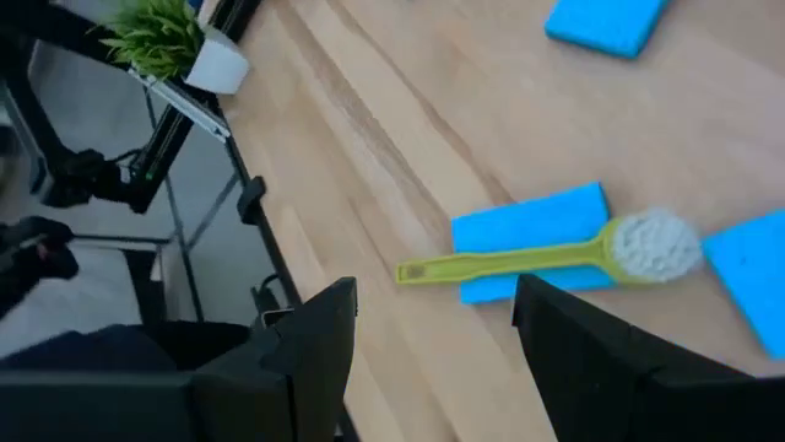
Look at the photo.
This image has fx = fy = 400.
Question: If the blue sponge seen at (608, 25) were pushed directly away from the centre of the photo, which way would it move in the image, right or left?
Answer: right

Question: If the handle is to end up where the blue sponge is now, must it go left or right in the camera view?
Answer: right

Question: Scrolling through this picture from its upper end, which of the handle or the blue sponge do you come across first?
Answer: the blue sponge

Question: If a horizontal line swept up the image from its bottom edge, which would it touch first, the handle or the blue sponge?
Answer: the handle

